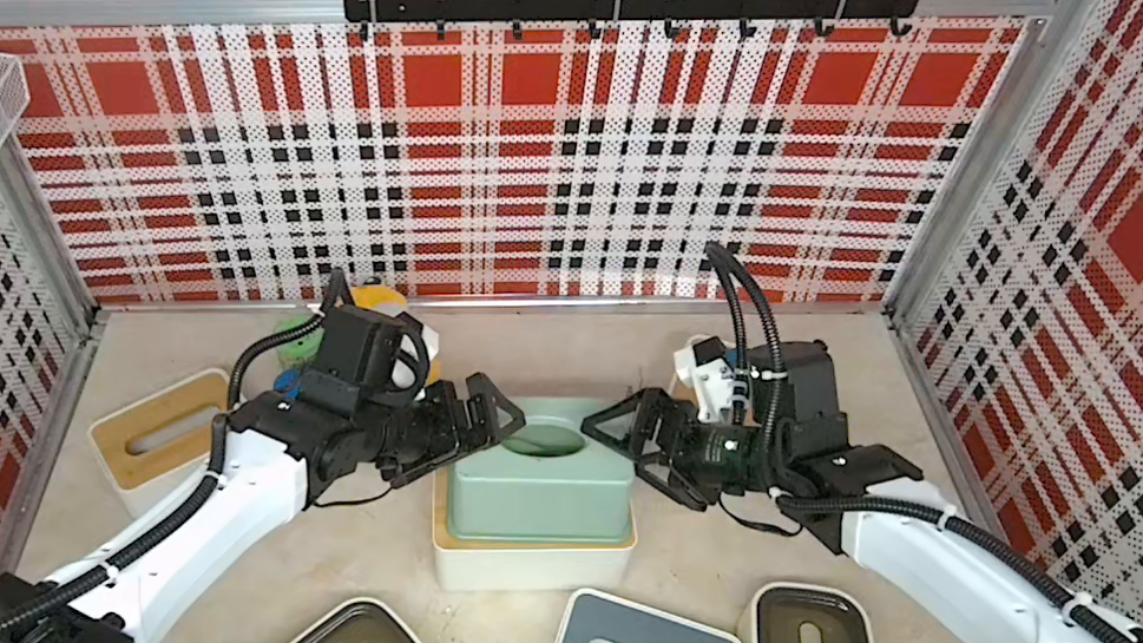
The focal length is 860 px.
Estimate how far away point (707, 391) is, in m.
0.794
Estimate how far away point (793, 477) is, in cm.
65.4
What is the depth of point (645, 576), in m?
0.973
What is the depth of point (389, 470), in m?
0.740
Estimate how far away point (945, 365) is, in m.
1.170
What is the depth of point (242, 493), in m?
0.546
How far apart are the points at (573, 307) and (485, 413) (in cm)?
60.7
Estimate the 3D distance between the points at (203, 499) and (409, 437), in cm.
23.2
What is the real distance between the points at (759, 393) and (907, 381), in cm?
57.7
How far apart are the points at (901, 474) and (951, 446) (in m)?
0.622
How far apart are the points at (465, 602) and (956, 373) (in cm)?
72.9
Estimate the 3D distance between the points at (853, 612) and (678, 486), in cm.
25.6
